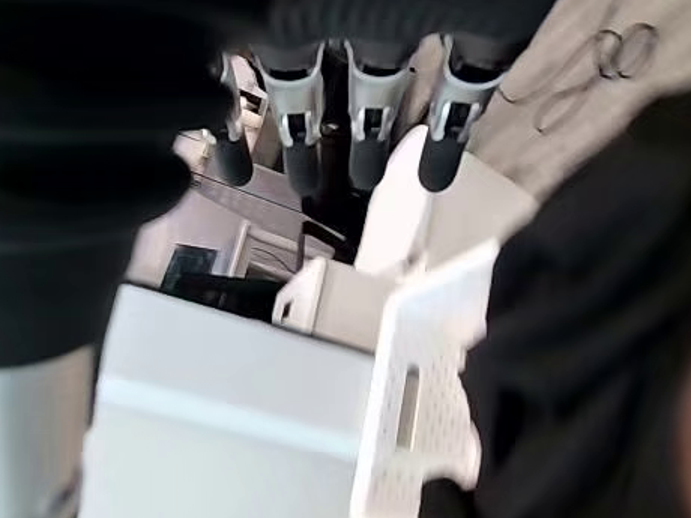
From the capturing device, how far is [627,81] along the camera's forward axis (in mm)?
1168

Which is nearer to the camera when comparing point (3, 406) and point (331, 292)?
point (3, 406)

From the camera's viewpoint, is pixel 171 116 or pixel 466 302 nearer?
pixel 171 116

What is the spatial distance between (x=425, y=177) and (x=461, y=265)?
340 millimetres

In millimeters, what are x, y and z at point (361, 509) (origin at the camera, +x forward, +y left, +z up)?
(472, -15, -247)

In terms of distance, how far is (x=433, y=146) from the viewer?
164mm

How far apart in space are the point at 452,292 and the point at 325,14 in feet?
1.56

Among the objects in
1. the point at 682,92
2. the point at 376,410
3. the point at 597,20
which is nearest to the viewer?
the point at 682,92

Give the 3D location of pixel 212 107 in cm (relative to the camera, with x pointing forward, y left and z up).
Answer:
(6.3, 1.8, 2.1)

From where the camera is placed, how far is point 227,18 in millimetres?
58

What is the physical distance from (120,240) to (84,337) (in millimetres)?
18

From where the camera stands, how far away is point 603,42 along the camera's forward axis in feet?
4.17

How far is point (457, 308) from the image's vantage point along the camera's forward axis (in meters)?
0.54

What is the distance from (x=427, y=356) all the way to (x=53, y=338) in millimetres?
515

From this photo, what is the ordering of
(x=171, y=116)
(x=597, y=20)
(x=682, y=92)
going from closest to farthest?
(x=171, y=116)
(x=682, y=92)
(x=597, y=20)

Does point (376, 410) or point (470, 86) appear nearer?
point (470, 86)

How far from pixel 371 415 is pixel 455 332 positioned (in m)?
0.14

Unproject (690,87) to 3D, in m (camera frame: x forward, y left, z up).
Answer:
(0.309, -0.209, 0.105)

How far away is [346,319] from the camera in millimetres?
867

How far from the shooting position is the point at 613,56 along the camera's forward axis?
1225 millimetres

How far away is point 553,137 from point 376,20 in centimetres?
139.1

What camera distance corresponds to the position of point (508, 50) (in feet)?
0.36

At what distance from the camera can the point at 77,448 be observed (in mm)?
81
